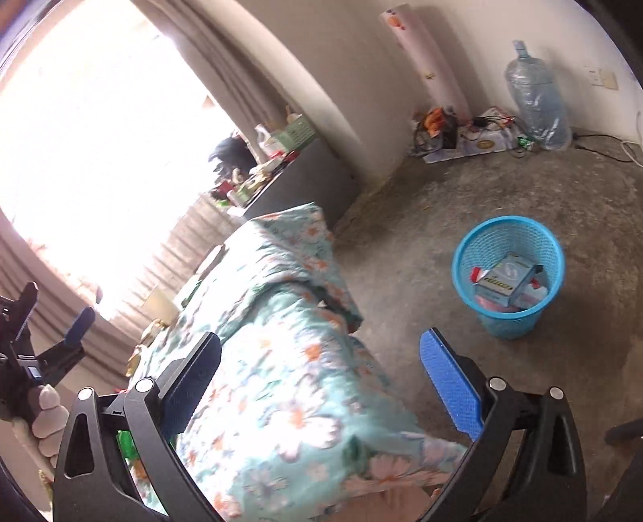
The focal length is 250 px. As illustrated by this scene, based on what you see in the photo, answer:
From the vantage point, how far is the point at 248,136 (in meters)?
1.240

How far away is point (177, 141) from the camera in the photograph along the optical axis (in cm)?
192.4

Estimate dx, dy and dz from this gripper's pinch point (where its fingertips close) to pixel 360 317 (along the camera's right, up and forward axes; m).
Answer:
(0.078, -0.063, 0.330)

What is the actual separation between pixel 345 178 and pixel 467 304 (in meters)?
1.061

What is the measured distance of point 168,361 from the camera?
37.4 cm

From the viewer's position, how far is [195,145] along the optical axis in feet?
6.412

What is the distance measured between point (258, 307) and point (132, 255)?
240.9 centimetres

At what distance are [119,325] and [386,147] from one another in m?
2.993

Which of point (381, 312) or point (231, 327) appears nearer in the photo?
point (231, 327)

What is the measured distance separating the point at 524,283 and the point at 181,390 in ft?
1.892

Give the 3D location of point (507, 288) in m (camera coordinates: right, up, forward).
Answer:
(0.374, -0.046, 0.385)

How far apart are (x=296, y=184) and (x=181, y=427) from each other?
1.177 meters

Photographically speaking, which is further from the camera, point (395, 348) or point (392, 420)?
point (395, 348)

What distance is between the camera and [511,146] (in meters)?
0.766

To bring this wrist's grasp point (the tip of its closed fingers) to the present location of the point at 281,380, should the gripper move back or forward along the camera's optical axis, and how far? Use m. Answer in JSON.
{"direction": "forward", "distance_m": 0.071}

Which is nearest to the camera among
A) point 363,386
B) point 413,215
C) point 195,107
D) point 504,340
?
point 363,386

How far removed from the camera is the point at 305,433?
0.496ft

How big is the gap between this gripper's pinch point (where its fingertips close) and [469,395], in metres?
0.084

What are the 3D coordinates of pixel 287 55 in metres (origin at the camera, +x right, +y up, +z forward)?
(-0.147, 1.000, 0.855)

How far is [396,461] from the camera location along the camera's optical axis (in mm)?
122

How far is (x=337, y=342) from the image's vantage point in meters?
0.238

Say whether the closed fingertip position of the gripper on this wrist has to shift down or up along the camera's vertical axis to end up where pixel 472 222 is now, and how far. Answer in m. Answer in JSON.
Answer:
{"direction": "up", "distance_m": 0.189}

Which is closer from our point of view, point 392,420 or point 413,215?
point 392,420

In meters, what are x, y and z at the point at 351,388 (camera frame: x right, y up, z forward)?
(0.026, -0.097, 0.176)

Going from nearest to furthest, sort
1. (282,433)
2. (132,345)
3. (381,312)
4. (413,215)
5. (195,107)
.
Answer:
1. (282,433)
2. (381,312)
3. (413,215)
4. (132,345)
5. (195,107)

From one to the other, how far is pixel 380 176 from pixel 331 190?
29.4 centimetres

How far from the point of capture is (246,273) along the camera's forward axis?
1.208ft
